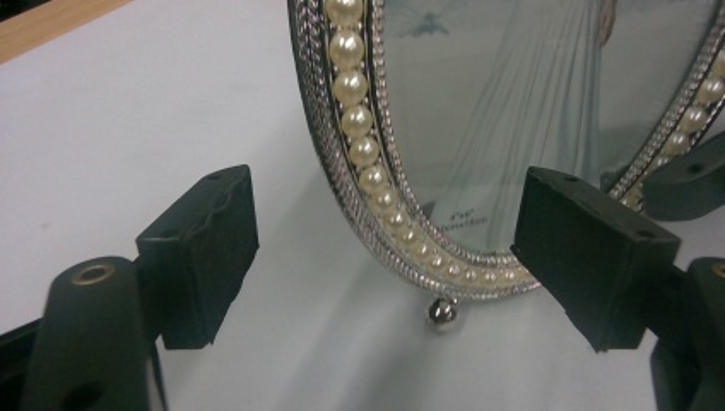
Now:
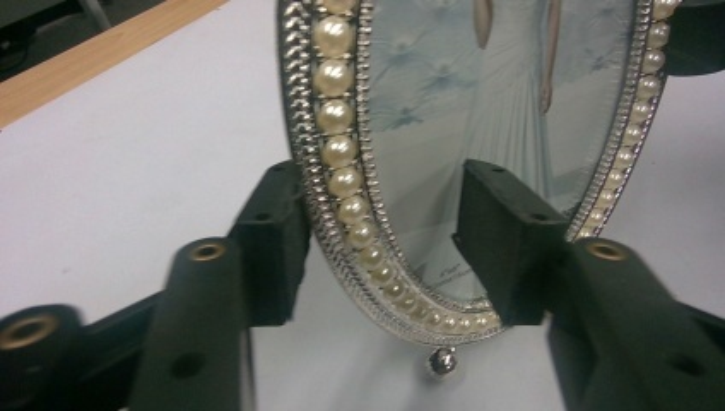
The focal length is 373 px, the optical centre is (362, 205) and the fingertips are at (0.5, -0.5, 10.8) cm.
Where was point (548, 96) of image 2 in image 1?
[608, 25]
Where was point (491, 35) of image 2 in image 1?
out of view
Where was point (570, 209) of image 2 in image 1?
[614, 172]
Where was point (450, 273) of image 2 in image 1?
[462, 217]
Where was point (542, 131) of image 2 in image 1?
[595, 68]
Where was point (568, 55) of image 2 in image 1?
out of view
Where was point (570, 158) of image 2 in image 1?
[625, 110]
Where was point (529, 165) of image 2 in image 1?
[571, 108]
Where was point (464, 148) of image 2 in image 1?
[494, 75]
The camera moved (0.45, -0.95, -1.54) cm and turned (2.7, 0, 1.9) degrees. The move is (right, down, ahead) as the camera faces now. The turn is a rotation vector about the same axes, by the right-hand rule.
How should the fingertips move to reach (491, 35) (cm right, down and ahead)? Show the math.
Match in image 1: out of view, so can't triangulate
Depth by eye ≈ 10.1 cm
Right of the camera = (x - centre x) * depth / focal length = (491 - 362) * 10.1 / 373 = 3.5 cm
Down from the camera = (y - centre y) * depth / focal length = (35 - 205) * 10.1 / 373 = -4.6 cm
From the fingertips = (right, down, depth) - fingertips = (3.5, -4.6, 10.1) - (0.5, -0.5, 10.8) = (3.0, -4.1, -0.7) cm
Would closing now pinch that exact spot? no
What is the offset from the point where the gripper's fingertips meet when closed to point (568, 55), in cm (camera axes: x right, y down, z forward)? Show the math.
Match in image 1: out of view, so can't triangulate
Depth by eye ≈ 12.0 cm
Right of the camera = (x - centre x) * depth / focal length = (568 - 362) * 12.0 / 373 = 6.6 cm
Down from the camera = (y - centre y) * depth / focal length = (55 - 205) * 12.0 / 373 = -4.8 cm
From the fingertips = (right, down, depth) - fingertips = (6.6, -4.8, 12.0) - (0.5, -0.5, 10.8) = (6.1, -4.3, 1.2) cm
Would closing now pinch that exact spot? no
